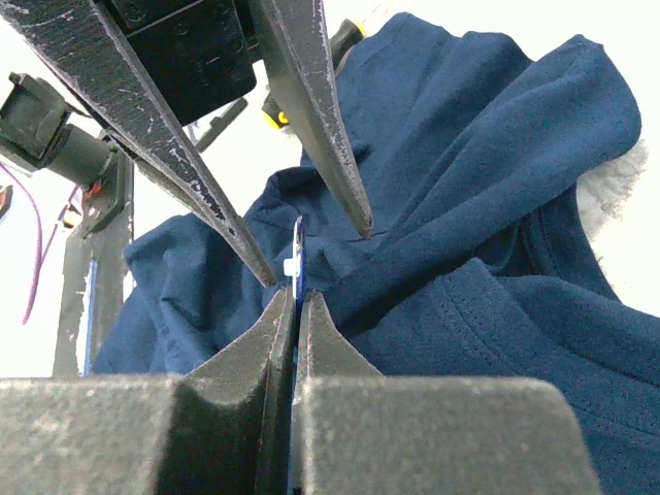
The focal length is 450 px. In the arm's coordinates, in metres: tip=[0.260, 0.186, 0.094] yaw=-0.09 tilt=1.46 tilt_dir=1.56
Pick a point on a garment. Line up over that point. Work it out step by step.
Garment: at (468, 294)
Where the gripper would land: (354, 332)
Offset right in the image ≈ 0.045 m
Offset up in the image ≈ 0.004 m
Image right, in the arm's axes = (cos(yaw), sin(yaw)) = (cos(-0.09), sin(-0.09)) = (0.996, -0.090)
Image up, in the arm's axes = (-sin(yaw), cos(yaw)) = (0.090, 0.996)
Move = offset right · image right + offset up · image up = 0.045 · (0.996, -0.090) + 0.004 · (0.090, 0.996) = (0.045, 0.000) m
Goal = tip + move = (0.260, 0.186) + (0.045, 0.000) = (0.305, 0.186) m
Length of the move = √(0.045² + 0.000²) = 0.045 m
Lined up already (within 0.02 m)? 0.045 ≥ 0.02, so no
